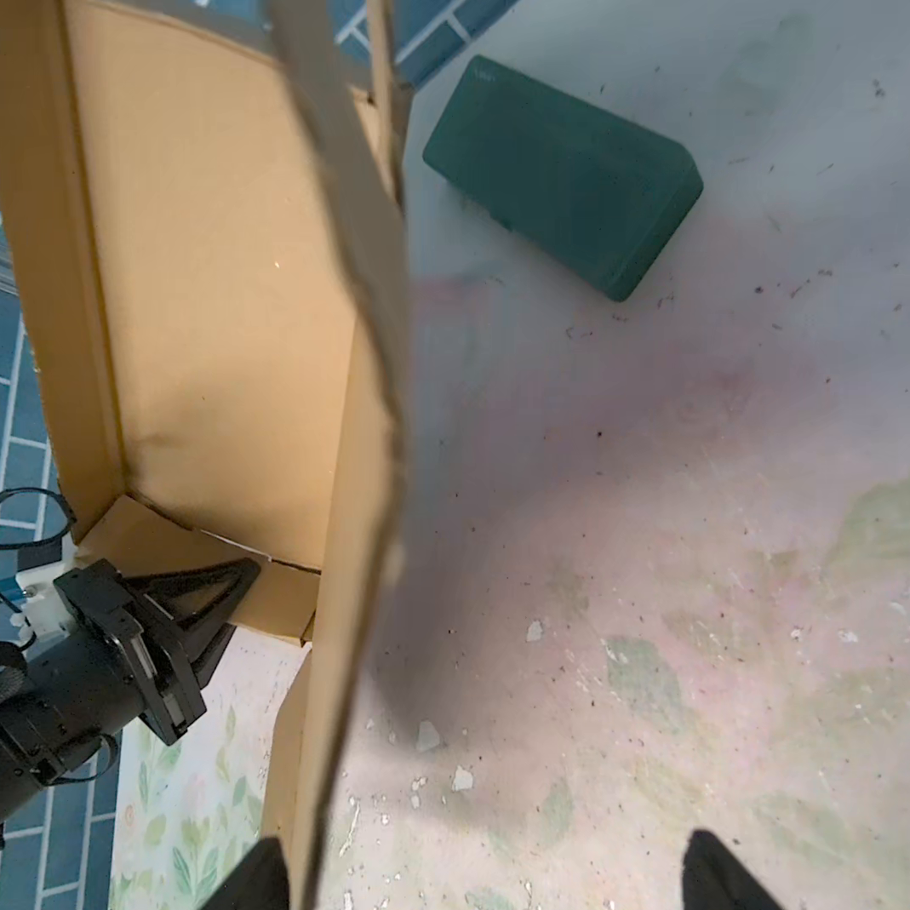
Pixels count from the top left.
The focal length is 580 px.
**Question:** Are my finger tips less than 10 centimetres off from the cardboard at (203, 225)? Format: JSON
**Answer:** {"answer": false}

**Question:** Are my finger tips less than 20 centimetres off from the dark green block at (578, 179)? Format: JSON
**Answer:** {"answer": false}

